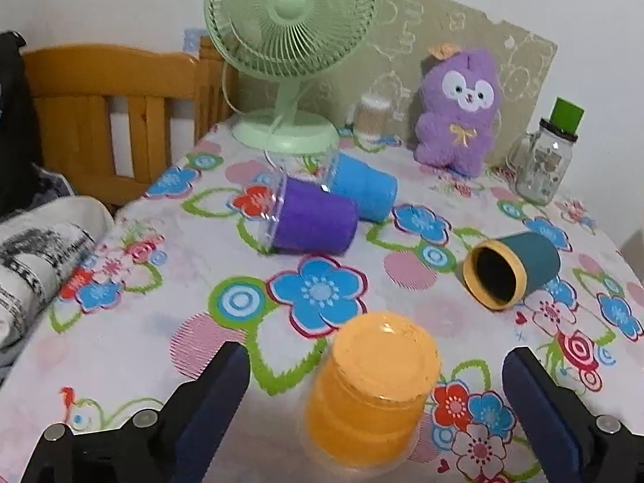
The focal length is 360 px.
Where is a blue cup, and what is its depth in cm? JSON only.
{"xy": [371, 188], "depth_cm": 35.9}
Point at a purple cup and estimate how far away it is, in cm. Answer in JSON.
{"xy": [304, 219], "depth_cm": 28.6}
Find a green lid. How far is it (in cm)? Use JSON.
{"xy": [564, 117], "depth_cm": 48.7}
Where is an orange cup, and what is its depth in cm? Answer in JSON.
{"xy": [365, 408], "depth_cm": 14.7}
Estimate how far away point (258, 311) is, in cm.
26.0
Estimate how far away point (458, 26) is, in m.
0.524
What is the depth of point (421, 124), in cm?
55.7
